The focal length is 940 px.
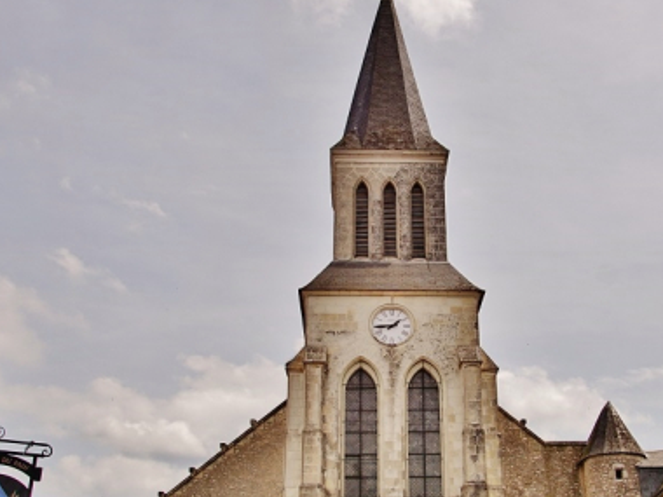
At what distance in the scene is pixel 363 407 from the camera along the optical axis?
22909mm

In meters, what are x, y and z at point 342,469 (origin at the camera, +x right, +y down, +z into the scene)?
(0.28, 5.26, 22.15)

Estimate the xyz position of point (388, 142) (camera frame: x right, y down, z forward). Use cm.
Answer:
(167, -307, 2747)

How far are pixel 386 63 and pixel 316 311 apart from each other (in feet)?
33.4

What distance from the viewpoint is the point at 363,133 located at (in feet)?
91.6

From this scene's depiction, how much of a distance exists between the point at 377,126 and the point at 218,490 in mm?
11447

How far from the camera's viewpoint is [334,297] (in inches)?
942

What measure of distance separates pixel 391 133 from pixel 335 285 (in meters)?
5.93

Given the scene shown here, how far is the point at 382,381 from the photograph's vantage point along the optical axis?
23.0 metres

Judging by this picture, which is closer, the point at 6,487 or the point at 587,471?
the point at 6,487

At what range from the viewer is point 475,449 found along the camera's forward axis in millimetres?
21607

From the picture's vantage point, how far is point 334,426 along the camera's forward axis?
883 inches

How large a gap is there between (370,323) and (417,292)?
56.9 inches

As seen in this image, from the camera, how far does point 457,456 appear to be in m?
21.9

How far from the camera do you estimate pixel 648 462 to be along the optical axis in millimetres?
26426

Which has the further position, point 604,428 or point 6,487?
point 604,428

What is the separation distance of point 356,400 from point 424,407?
1680mm

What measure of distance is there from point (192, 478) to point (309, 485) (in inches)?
238

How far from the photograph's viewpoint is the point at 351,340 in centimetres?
2347

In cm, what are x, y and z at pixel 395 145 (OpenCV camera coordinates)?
(186, -295, 2721)

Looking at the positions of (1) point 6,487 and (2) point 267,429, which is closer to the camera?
(1) point 6,487
